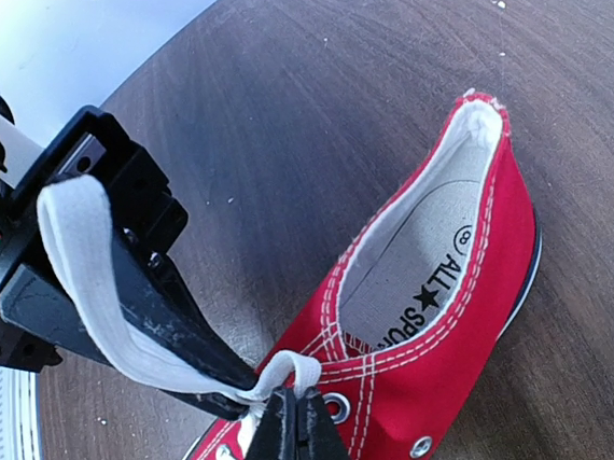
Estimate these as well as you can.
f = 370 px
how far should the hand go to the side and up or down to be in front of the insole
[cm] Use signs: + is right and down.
+3.8, -1.1
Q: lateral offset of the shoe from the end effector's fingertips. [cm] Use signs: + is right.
+4.0
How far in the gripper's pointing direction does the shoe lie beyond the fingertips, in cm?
3.6
